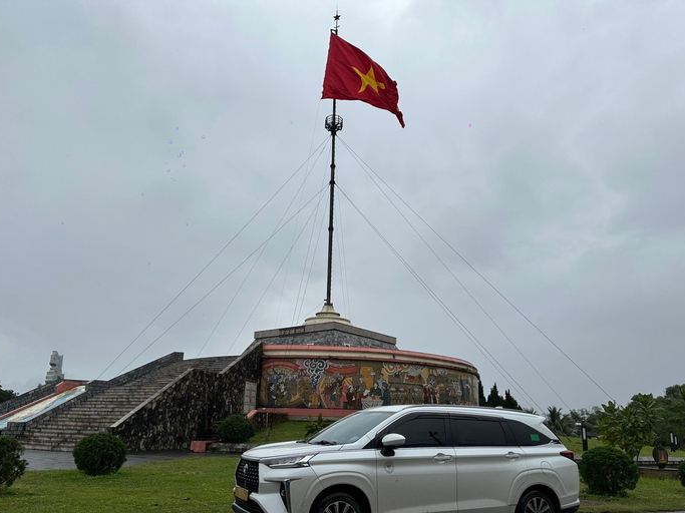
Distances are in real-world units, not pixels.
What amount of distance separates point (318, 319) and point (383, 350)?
6.21m

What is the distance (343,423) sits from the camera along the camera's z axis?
25.6 ft

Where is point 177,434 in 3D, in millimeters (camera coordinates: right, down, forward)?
(-6487, 6981, 21144)

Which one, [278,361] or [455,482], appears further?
[278,361]

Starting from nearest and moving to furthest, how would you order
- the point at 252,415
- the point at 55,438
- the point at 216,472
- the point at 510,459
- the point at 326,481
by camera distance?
the point at 326,481, the point at 510,459, the point at 216,472, the point at 55,438, the point at 252,415

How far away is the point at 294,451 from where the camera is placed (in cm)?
658

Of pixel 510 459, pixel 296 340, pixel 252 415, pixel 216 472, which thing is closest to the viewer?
pixel 510 459

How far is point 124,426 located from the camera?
18669mm

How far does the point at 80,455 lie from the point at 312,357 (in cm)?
1409

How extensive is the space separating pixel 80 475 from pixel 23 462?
2.15 metres

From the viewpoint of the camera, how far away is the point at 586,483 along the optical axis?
12.6 m

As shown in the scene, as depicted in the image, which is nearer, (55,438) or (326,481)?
(326,481)

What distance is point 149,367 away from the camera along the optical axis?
29.1m

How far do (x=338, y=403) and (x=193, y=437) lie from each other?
6.52m

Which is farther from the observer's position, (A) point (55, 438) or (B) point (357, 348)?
(B) point (357, 348)

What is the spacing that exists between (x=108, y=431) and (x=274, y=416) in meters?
7.54

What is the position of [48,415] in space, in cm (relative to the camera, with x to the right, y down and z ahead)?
(-1170, 633, 2144)

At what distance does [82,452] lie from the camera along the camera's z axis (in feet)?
39.2

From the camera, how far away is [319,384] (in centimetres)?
2487

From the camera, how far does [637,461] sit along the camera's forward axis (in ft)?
60.4

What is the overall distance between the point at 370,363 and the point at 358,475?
19202 millimetres

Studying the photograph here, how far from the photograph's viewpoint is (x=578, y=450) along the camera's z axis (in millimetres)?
23237

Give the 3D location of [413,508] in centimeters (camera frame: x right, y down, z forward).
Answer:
(88, 313, 671)
